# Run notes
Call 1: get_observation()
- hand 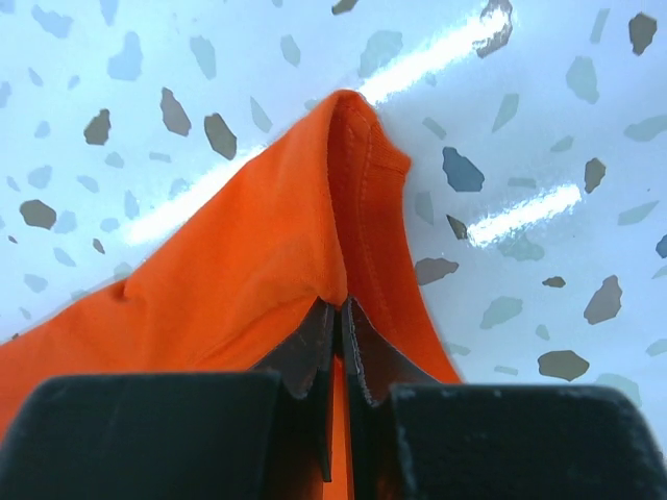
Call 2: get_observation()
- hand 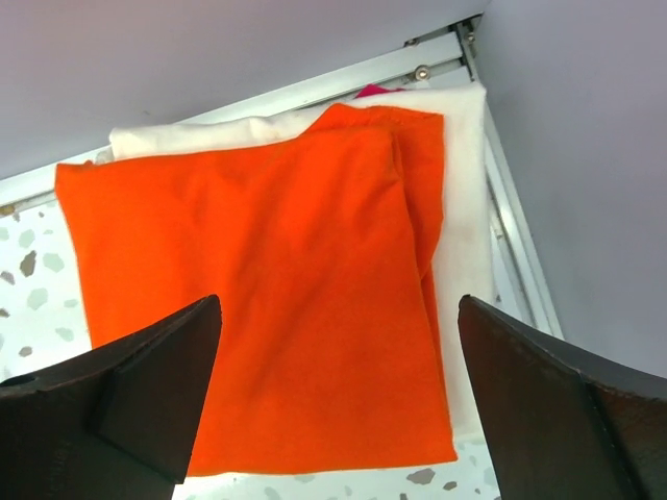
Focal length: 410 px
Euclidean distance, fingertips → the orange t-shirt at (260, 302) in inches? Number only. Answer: 4.4
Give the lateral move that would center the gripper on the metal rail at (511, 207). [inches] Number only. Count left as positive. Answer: -5.4
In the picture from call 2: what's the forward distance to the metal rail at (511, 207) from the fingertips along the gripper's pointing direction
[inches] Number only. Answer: 6.3
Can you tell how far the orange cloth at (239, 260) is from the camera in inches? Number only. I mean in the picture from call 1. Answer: 7.5
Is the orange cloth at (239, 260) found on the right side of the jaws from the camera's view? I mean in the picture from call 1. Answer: nope
